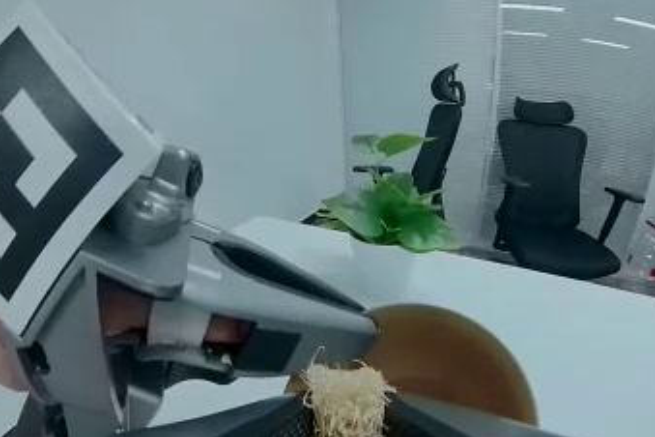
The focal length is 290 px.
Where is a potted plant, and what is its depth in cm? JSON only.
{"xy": [393, 221], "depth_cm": 37.3}
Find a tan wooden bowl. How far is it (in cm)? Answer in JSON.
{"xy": [431, 352], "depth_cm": 14.6}
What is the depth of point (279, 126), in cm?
171.6
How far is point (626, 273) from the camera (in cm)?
152.6
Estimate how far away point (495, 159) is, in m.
1.747
